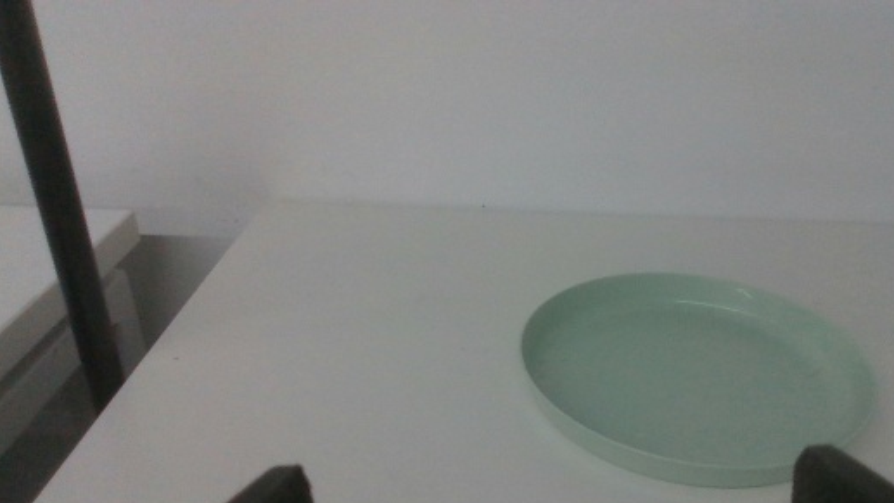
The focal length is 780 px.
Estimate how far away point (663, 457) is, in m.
0.344
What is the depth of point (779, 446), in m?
0.378
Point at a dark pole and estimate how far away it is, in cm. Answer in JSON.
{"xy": [54, 191], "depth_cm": 36.8}
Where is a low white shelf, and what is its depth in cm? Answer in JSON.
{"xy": [35, 294], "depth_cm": 48.2}
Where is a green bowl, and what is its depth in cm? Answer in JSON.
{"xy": [694, 372], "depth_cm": 42.9}
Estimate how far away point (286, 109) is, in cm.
58.6
